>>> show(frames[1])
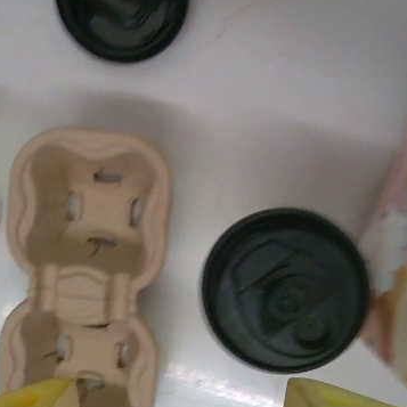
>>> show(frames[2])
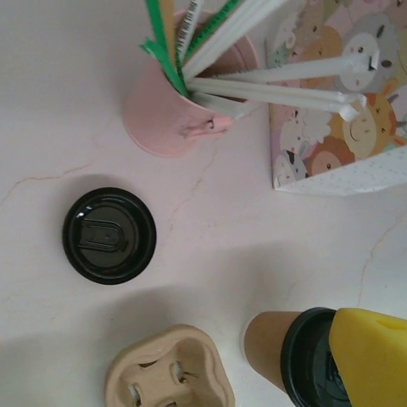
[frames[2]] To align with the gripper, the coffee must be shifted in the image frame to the left.
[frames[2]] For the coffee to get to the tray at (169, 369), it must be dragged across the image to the left.
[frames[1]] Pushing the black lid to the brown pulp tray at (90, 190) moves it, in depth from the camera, farther
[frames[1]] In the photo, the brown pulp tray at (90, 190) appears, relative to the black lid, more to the left.
